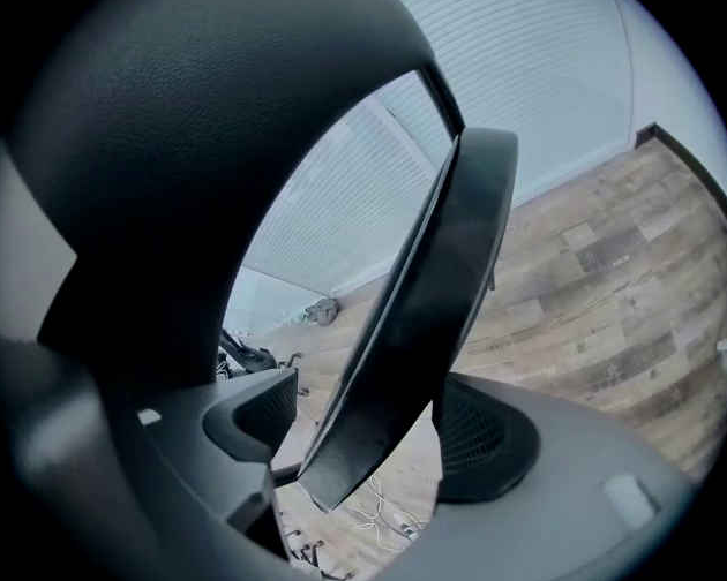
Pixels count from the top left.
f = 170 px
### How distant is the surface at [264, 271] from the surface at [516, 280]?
Approx. 58.3 inches

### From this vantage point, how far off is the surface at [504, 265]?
Approx. 24.9 inches

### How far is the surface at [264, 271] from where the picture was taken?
Approx. 46.2 inches

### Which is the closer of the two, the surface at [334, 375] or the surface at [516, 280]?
The surface at [516, 280]

